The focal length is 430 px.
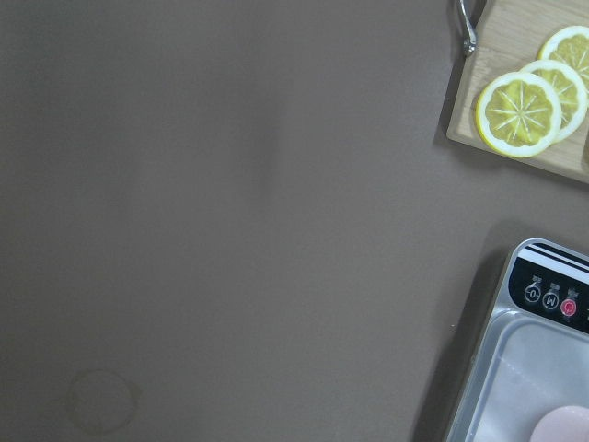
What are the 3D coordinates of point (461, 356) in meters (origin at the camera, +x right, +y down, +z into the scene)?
(0.122, 0.097, 0.313)

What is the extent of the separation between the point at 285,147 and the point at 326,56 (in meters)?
0.071

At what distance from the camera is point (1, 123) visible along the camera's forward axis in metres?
0.277

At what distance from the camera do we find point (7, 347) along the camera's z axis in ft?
0.910

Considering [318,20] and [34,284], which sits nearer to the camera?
[34,284]

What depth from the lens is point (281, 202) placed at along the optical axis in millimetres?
297

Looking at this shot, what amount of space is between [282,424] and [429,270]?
151 mm

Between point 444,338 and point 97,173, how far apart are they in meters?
0.268

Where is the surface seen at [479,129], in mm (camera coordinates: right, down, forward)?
(126, -64, 293)

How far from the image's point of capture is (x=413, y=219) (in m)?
0.308

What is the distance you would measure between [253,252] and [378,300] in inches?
3.76

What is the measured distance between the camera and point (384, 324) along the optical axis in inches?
12.05

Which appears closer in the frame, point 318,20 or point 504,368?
point 504,368

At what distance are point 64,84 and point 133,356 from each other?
18.6 centimetres

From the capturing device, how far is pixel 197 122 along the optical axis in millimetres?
291

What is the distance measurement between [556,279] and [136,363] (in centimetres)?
29.4

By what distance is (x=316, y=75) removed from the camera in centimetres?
30.0

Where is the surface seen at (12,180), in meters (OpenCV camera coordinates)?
(-0.184, -0.028, 0.278)

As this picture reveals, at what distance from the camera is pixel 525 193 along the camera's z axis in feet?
1.044

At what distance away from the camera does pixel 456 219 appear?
1.024ft
